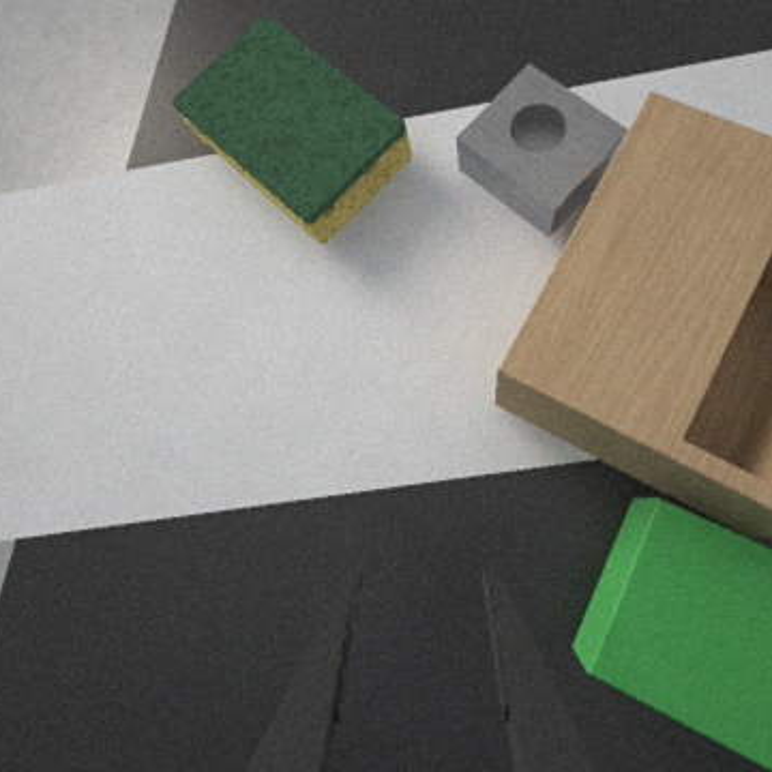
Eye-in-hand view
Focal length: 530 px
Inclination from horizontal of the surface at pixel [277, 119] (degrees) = 0
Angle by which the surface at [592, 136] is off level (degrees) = 0
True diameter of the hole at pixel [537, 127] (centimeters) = 2.8
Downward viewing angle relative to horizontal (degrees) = 74
